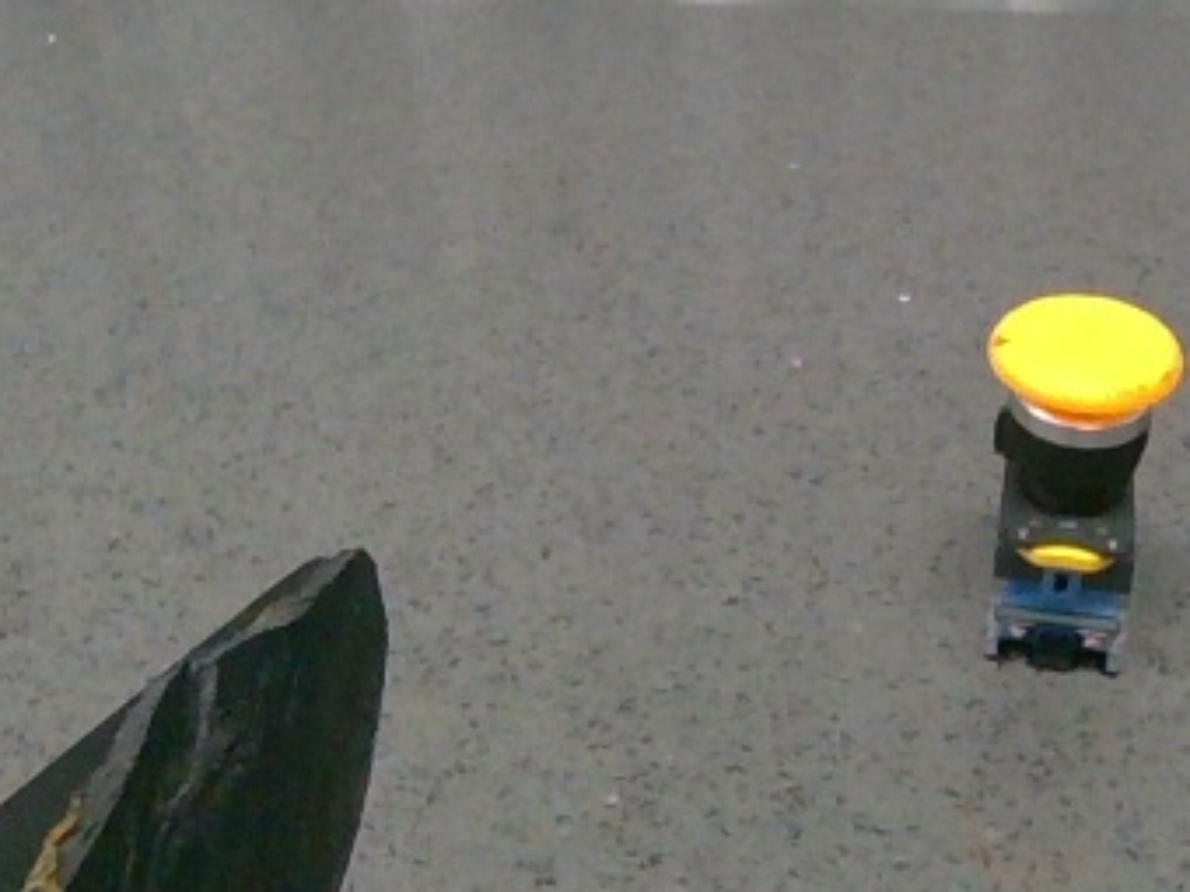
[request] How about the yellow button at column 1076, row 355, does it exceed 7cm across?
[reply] No.
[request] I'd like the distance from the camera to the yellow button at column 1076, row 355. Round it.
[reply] 28cm.
